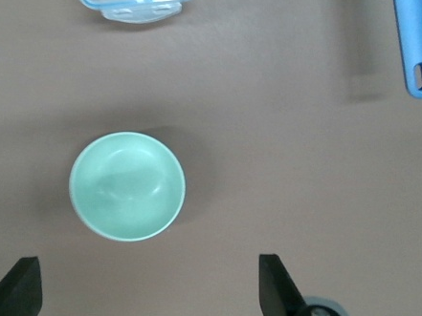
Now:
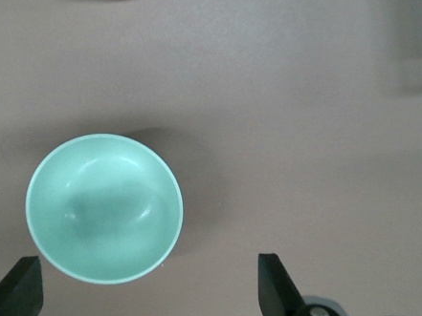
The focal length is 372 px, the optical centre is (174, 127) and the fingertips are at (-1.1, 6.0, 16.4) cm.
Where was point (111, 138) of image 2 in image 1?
[132, 135]
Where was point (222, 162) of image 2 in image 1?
[214, 152]
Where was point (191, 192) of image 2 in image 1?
[191, 174]
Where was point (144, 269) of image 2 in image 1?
[154, 231]
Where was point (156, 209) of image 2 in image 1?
[164, 187]
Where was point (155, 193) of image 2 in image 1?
[164, 175]
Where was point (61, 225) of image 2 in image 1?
[93, 198]
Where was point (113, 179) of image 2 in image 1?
[132, 164]
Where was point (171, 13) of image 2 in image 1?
[176, 41]
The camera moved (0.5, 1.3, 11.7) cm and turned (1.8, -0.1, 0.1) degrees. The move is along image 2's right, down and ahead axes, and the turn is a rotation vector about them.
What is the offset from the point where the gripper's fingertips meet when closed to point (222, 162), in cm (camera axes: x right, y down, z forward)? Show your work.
In image 1: (214, 152)
Lens distortion: small
With the camera's turn undone = (214, 152) rotated by (-1.8, 0.1, -0.1) degrees = (215, 164)
Parallax in x = 215 - 222 = -7 px, too small to triangulate
Estimated depth ≈ 35.9 cm
Right of the camera = (x - centre x) · depth / focal length = (222 - 174) · 35.9 / 372 = 4.6 cm
Down from the camera = (y - centre y) · depth / focal length = (162 - 127) · 35.9 / 372 = 3.4 cm
From the fingertips = (right, down, depth) - fingertips = (4.6, 3.4, 35.9) - (-1.1, 6.0, 16.4) = (5.7, -2.6, 19.5) cm
If I closed now, would that point be between the fingertips? no
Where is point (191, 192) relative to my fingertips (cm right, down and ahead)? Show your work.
In image 1: (191, 174)
Lens distortion: small
With the camera's turn undone = (191, 174) rotated by (-1.8, 0.1, -0.1) degrees = (192, 186)
Parallax in y = 186 - 192 = -6 px, too small to triangulate
Estimated depth ≈ 36.4 cm
Right of the camera = (x - centre x) · depth / focal length = (191 - 174) · 36.4 / 372 = 1.7 cm
Down from the camera = (y - centre y) · depth / focal length = (192 - 127) · 36.4 / 372 = 6.4 cm
From the fingertips = (right, down, depth) - fingertips = (1.7, 6.4, 36.4) - (-1.1, 6.0, 16.4) = (2.8, 0.4, 20.0) cm
If I closed now, would that point be between the fingertips? no
